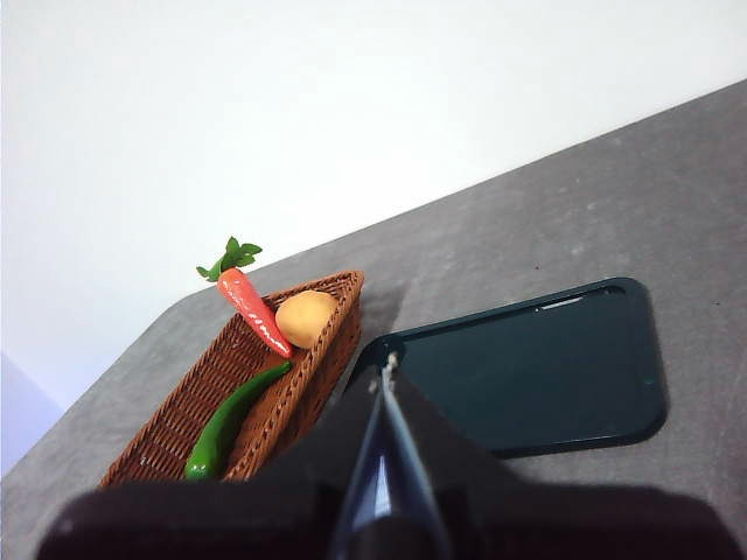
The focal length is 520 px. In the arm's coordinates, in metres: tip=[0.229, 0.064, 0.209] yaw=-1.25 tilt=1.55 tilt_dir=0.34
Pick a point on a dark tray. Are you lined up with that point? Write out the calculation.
Dark tray: at (549, 380)
Where the gripper would land, going straight down: below the image
Offset right in the image ≈ 0.047 m
Offset up in the image ≈ 0.223 m
Image right, in the arm's axes = (cos(yaw), sin(yaw)) = (cos(-1.25), sin(-1.25)) = (0.315, -0.949)
Image up, in the arm's axes = (-sin(yaw), cos(yaw)) = (0.949, 0.315)
Move = offset right × image right + offset up × image up = 0.047 × (0.315, -0.949) + 0.223 × (0.949, 0.315) = (0.226, 0.026) m
Goal = tip + move = (0.229, 0.064) + (0.226, 0.026) = (0.455, 0.090) m
Distance to move = √(0.226² + 0.026²) = 0.227 m
Lined up (within 0.02 m)? 0.227 ≥ 0.02, so no
